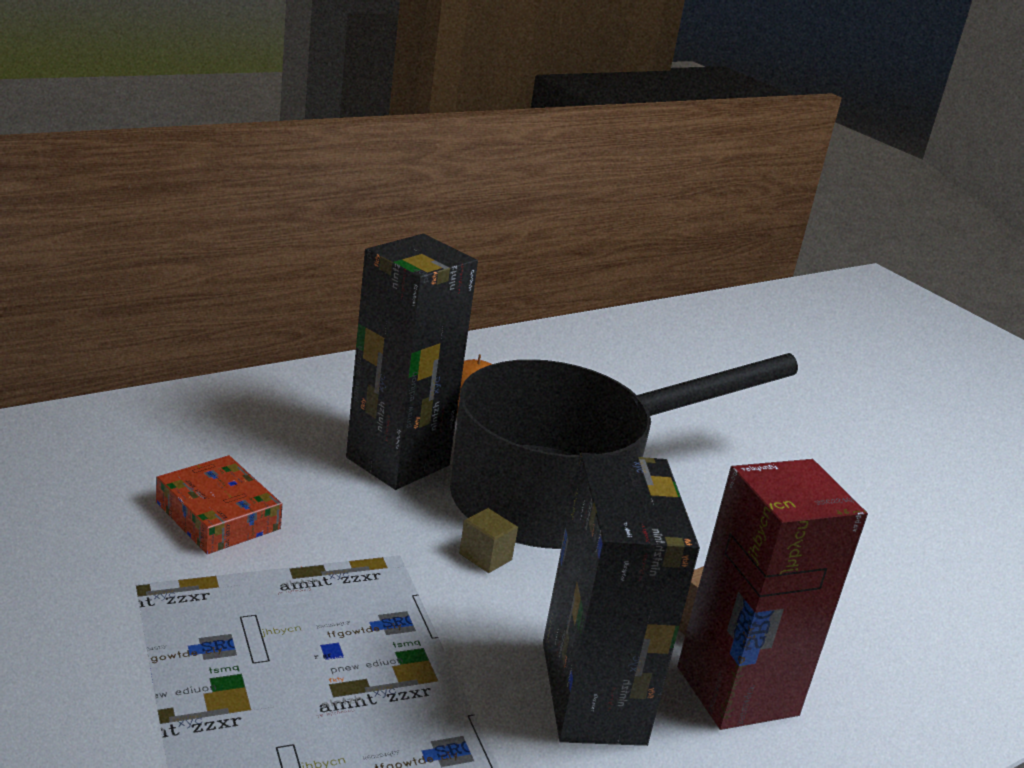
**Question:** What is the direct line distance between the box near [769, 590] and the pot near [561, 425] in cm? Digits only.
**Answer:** 38.6

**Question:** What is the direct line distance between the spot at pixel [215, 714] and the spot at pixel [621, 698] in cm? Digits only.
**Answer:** 27.5

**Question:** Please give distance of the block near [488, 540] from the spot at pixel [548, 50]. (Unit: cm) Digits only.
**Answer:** 192.1

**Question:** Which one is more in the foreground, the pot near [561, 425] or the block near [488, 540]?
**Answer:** block

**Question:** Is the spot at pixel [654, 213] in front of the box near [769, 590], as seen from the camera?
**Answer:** No

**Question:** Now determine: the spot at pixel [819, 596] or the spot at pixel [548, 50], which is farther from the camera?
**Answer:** spot at pixel [548, 50]

